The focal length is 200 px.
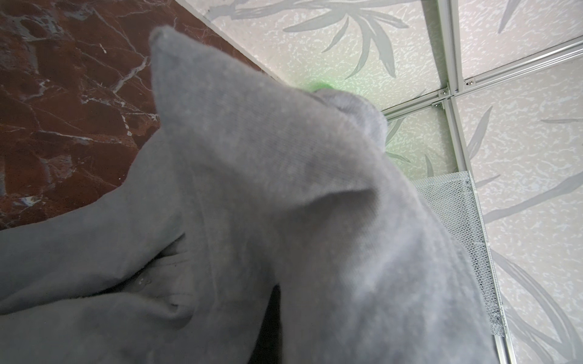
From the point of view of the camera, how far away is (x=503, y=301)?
510 mm

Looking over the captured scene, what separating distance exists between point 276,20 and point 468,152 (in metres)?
0.634

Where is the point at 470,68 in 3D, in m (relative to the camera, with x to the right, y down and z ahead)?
(0.509, -0.299, 0.577)

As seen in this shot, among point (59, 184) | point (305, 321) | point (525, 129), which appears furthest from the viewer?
point (525, 129)

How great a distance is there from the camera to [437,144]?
0.660 meters

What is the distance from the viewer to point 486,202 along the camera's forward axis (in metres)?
0.563

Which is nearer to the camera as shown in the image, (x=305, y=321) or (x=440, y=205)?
(x=305, y=321)

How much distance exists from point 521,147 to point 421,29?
0.395 meters

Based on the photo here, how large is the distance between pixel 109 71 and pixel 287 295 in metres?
0.377

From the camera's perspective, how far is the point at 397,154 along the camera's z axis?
0.736 m

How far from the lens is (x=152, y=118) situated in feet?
1.044

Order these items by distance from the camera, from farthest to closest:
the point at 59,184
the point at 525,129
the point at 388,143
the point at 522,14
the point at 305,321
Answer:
the point at 388,143 > the point at 525,129 > the point at 522,14 > the point at 59,184 > the point at 305,321

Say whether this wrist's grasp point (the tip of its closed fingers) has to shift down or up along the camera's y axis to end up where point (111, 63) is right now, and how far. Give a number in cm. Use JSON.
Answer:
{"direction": "up", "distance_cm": 20.7}

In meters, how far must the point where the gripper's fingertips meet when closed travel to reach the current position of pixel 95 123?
0.329

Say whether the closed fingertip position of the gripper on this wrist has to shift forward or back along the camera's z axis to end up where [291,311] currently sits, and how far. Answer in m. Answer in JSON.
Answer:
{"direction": "back", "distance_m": 0.025}

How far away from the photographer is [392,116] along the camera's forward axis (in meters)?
0.754

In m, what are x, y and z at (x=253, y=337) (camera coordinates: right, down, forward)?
(-0.019, 0.074, 0.103)

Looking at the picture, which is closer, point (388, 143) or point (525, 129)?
point (525, 129)

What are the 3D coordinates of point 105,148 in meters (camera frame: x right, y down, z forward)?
(-0.245, -0.041, 0.270)

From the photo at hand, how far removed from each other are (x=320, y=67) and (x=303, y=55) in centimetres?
6.6

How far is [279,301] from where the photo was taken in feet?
0.254

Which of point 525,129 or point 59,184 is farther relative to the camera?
point 525,129

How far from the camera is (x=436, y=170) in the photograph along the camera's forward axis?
651mm

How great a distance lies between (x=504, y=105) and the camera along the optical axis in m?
0.570

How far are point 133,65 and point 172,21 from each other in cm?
12.2

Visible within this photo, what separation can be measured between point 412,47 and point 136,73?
0.608 meters

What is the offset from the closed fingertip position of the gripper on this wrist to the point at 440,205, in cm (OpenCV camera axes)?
(44.2, 1.6, 50.6)
